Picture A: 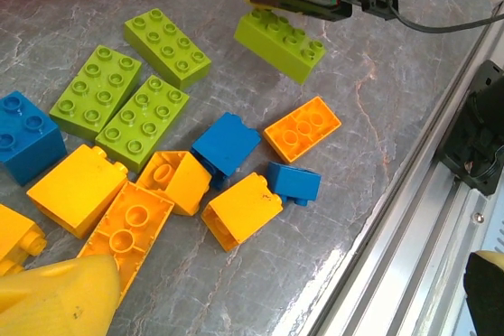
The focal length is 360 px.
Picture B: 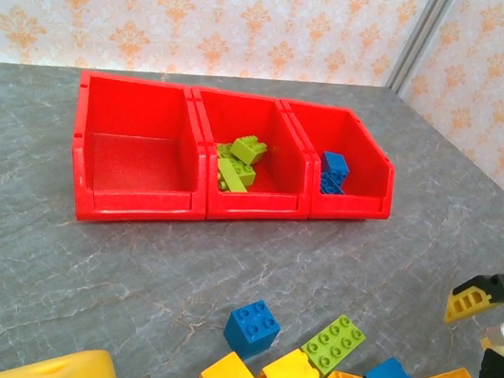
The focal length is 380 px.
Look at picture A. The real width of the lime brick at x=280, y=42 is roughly 3.2 cm.
